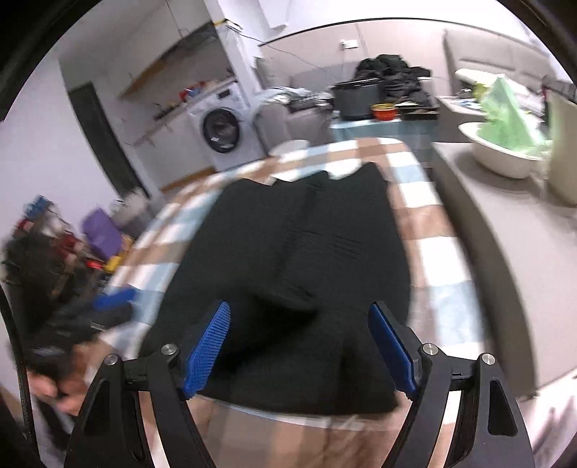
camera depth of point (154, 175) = 2.67 m.
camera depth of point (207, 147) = 2.20 m.
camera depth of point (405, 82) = 1.03 m.
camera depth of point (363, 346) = 0.16 m.
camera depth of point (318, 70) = 1.86 m.
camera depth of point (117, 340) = 0.25 m.
